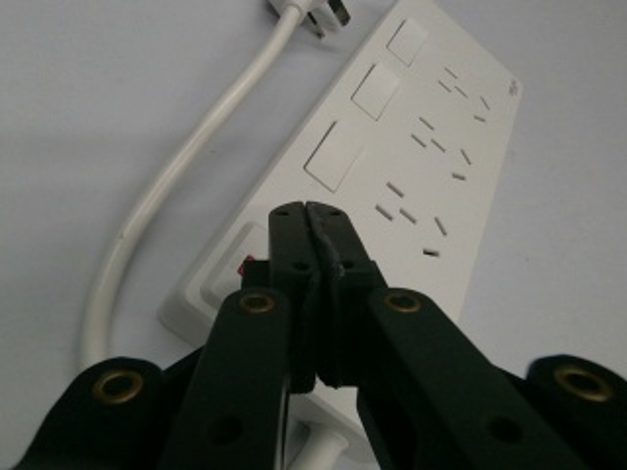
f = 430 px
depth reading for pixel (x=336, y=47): 21.9 centimetres
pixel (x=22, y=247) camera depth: 11.6 centimetres
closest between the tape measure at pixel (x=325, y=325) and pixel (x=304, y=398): Not in the image
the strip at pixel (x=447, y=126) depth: 19.5 centimetres
